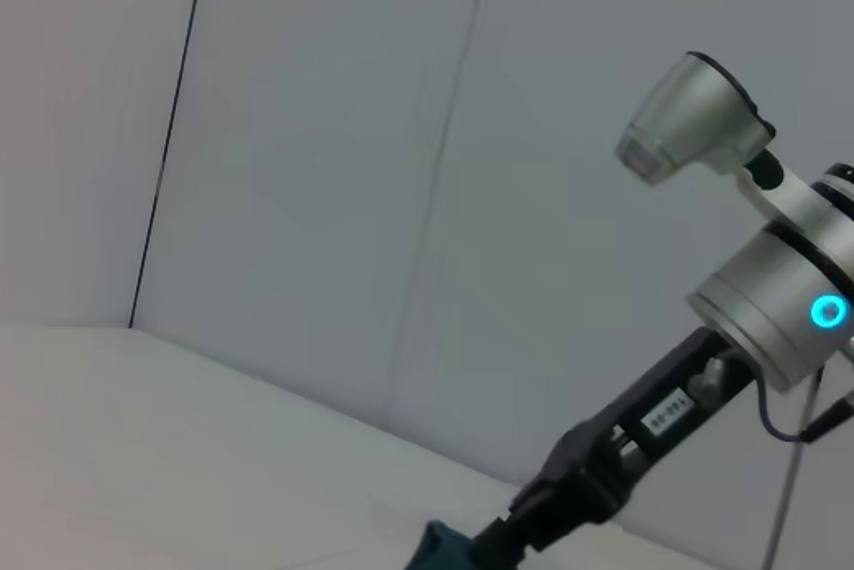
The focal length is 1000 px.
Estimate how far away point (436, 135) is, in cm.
101.1
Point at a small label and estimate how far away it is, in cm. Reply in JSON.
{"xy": [679, 403], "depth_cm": 51.9}
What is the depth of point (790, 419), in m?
0.790
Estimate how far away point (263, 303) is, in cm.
113.1
